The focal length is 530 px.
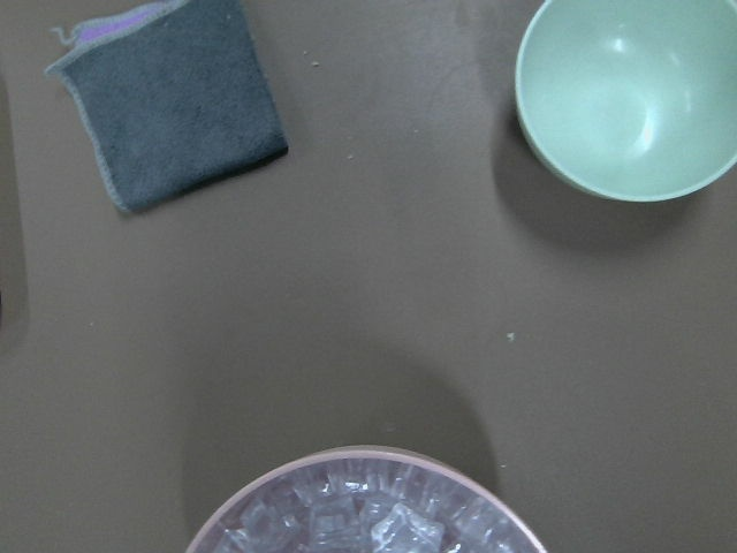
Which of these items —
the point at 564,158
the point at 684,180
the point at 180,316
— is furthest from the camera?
the point at 180,316

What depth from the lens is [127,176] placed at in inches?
14.02

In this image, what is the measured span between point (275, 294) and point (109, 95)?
0.584 ft

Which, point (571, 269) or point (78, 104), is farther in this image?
point (78, 104)

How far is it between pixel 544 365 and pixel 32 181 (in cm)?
37.1

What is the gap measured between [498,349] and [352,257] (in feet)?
0.37

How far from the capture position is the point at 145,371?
360mm

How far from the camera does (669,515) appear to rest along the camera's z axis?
1.091 ft

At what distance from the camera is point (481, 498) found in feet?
0.84

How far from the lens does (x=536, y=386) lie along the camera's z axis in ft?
1.12

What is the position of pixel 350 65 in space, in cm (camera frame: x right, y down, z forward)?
(-1.3, -14.1, 35.9)

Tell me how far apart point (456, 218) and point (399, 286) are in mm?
58

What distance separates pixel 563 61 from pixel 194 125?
0.800ft

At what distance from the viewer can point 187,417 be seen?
35.7cm

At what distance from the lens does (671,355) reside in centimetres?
33.7

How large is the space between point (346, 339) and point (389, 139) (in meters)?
0.14

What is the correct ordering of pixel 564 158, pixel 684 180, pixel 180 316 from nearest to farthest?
pixel 684 180, pixel 564 158, pixel 180 316

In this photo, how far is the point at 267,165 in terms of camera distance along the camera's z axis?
36.1cm

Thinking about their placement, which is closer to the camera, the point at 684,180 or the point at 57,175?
the point at 684,180

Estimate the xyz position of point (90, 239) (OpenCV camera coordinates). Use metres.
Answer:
(-0.193, -0.025, 0.367)

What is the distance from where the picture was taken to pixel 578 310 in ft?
1.12

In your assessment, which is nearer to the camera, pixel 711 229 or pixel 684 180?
pixel 684 180

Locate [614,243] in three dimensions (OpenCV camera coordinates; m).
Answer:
(0.157, -0.020, 0.342)
